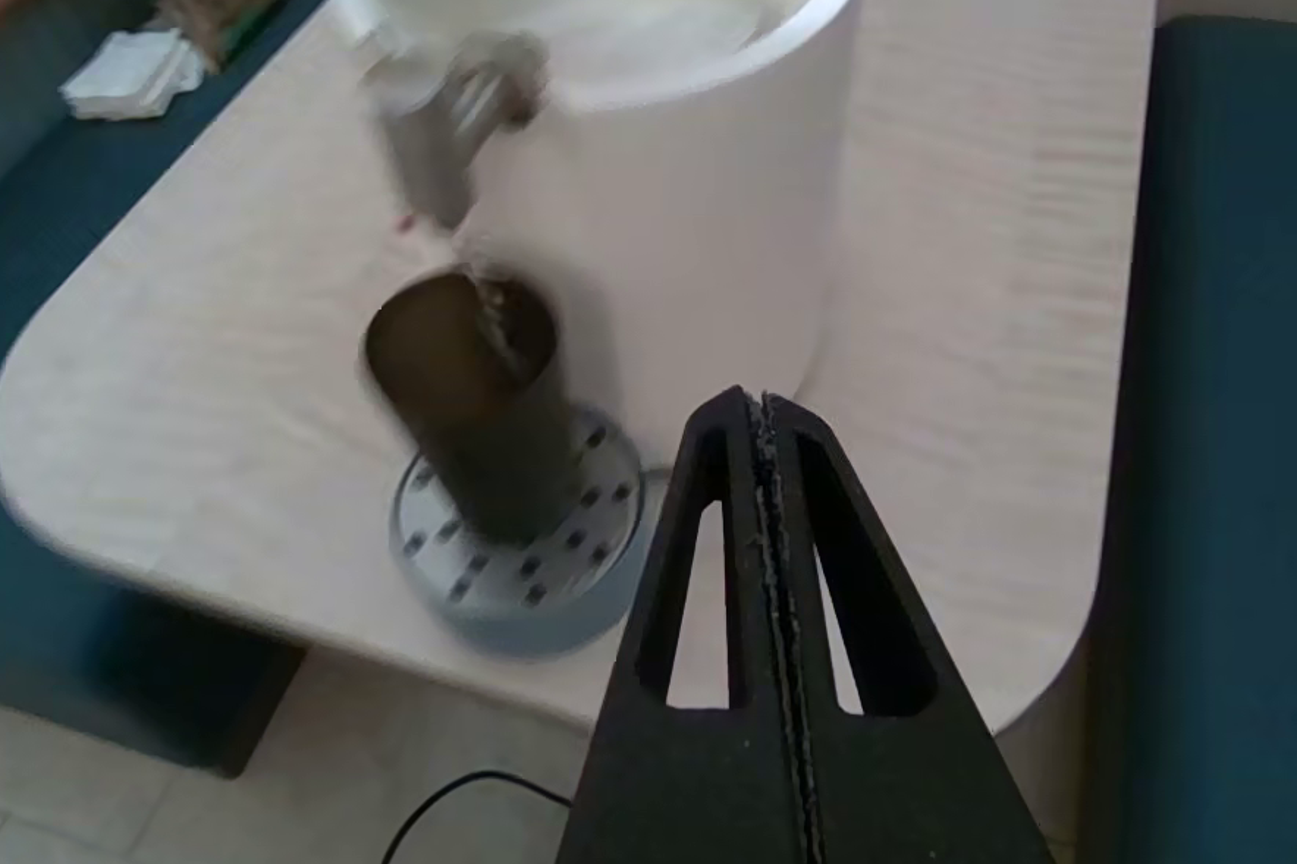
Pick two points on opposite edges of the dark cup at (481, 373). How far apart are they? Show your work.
True size ≈ 12.0 cm
Endpoints: (420, 280), (570, 508)
Size in the image = √((570 - 420)² + (508 - 280)²) = 273 px
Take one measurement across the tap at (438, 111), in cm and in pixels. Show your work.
True size ≈ 5.5 cm
Endpoints: (396, 176), (491, 33)
Size in the image = √((491 - 396)² + (176 - 33)²) = 172 px
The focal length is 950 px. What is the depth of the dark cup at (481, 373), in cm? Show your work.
Distance = focal length × true size / size in the image = 950 × 12.0 / 273 = 41.8 cm
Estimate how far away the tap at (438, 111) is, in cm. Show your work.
Distance = focal length × true size / size in the image = 950 × 5.5 / 172 = 30.4 cm
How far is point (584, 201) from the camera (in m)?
0.354
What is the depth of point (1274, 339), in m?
0.911
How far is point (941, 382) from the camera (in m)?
0.532
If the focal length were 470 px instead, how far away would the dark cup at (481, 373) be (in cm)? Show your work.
Distance = focal length × true size / size in the image = 470 × 12.0 / 273 = 20.7 cm
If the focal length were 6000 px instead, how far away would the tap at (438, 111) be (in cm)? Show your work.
Distance = focal length × true size / size in the image = 6000 × 5.5 / 172 = 191.9 cm
